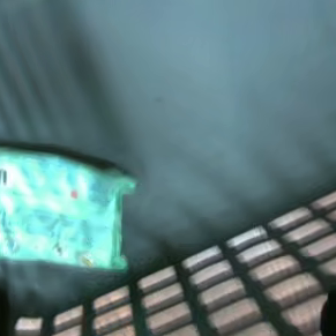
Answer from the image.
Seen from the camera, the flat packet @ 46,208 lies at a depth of 25.6 cm.
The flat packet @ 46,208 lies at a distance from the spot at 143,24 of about 14.8 cm.
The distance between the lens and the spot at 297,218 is 27.5 cm.
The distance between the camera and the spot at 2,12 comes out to 25.8 cm.
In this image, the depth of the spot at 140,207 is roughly 28.9 cm.
